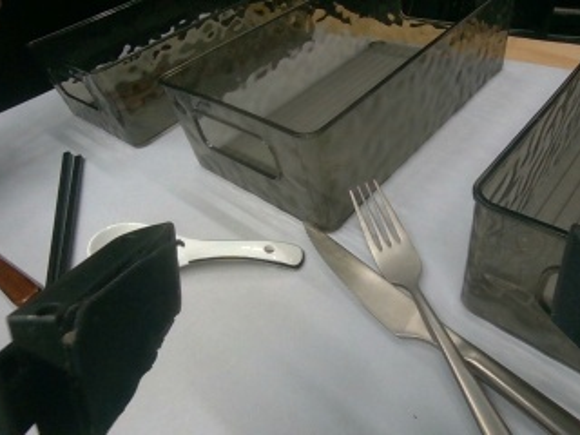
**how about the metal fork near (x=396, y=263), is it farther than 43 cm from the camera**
no

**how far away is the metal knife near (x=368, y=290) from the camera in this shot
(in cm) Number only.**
21.2

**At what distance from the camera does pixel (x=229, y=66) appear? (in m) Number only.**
0.324

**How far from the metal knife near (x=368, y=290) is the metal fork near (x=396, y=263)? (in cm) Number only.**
2.3

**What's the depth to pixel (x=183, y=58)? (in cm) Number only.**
37.1

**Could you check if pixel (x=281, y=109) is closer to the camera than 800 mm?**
yes

